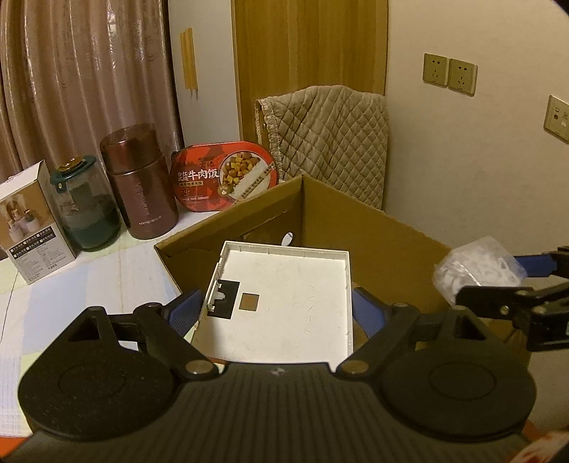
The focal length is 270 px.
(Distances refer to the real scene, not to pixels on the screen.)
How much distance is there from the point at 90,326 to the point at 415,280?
308mm

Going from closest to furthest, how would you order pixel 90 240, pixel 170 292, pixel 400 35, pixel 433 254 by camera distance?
pixel 433 254, pixel 170 292, pixel 90 240, pixel 400 35

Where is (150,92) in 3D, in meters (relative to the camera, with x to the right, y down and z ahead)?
(-0.638, -0.672, 1.104)

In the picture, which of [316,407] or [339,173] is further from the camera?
[339,173]

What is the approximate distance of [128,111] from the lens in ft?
3.410

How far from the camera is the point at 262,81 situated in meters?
0.536

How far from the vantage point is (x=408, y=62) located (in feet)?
2.016

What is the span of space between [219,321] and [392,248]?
219 millimetres

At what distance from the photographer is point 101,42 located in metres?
0.787

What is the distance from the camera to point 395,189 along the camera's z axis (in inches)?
34.02

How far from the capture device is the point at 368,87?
0.694 metres

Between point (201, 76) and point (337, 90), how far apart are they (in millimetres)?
422

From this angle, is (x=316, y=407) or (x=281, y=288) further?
(x=281, y=288)

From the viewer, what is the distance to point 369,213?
29.2 centimetres

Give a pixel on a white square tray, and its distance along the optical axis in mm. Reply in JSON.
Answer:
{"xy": [285, 299], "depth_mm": 156}

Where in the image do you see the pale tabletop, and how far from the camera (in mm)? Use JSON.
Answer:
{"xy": [89, 285], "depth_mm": 362}

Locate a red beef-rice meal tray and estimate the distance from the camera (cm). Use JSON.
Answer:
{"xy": [224, 176], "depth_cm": 49.1}

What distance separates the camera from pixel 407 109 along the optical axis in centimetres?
69.6

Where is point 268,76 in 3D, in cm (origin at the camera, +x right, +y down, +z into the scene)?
(-2.1, -33.8, 53.3)

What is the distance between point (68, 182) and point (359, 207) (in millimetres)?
457

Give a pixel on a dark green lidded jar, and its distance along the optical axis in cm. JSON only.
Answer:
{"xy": [87, 207], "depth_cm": 38.7}

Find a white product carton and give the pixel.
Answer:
(34, 221)

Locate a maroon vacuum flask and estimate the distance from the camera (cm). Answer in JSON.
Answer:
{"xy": [142, 185], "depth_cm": 40.7}
